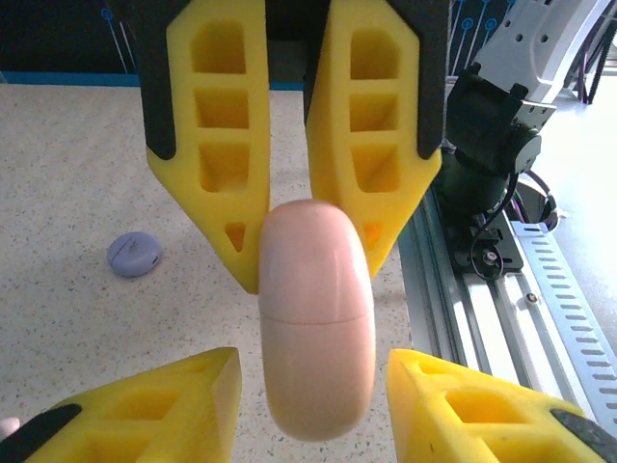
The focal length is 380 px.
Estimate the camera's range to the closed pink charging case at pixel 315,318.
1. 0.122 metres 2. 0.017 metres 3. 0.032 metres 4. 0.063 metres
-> 4
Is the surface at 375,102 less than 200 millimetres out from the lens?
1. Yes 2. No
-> 1
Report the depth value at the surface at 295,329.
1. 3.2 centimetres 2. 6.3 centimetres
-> 2
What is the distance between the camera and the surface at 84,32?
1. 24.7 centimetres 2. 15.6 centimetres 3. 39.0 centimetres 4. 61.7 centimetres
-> 4
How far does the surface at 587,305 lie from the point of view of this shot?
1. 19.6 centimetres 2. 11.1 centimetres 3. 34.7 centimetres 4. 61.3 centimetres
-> 3
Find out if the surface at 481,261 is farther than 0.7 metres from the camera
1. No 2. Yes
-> 1
